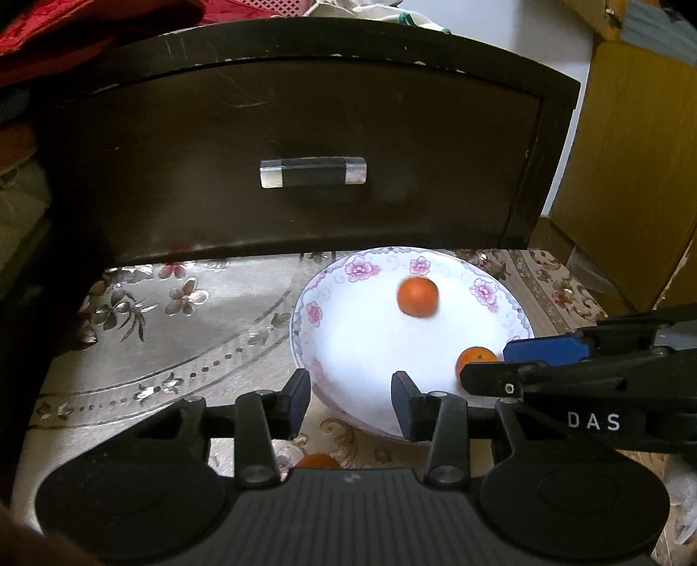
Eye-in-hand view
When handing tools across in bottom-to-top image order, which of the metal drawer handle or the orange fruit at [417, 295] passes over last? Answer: the metal drawer handle
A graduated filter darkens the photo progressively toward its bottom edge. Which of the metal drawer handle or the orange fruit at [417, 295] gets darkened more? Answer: the orange fruit
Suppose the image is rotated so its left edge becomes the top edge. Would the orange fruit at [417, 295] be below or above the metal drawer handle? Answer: below
